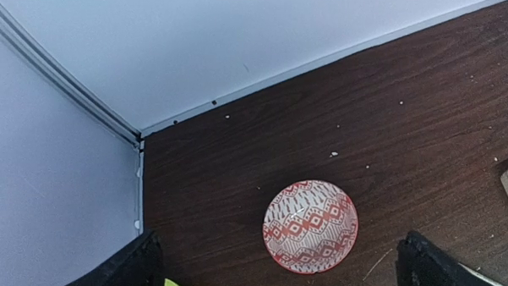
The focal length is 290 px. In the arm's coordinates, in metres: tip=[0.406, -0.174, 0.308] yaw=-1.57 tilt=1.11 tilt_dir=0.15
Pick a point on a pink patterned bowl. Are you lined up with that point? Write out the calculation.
Pink patterned bowl: pixel (310, 224)
Spot straight below the gripper: (345, 279)
Gap right in the picture ≈ -0.042 m
Gap up in the picture ≈ 0.079 m
Picture right, in the arm's axes = (cos(yaw), sin(yaw)) = (cos(-1.57), sin(-1.57)) = (0.001, -1.000)
Picture up, in the arm's axes = (-sin(yaw), cos(yaw)) = (1.000, 0.001)
Move = gap right × picture right + gap up × picture up = -0.042 × (0.001, -1.000) + 0.079 × (1.000, 0.001) = (0.079, 0.042) m
Target = tip + move = (0.406, -0.174) + (0.079, 0.042) = (0.485, -0.132) m
Distance to move = √(0.079² + 0.042²) = 0.089 m
Lined up (within 0.02 m)? 0.089 ≥ 0.02, so no
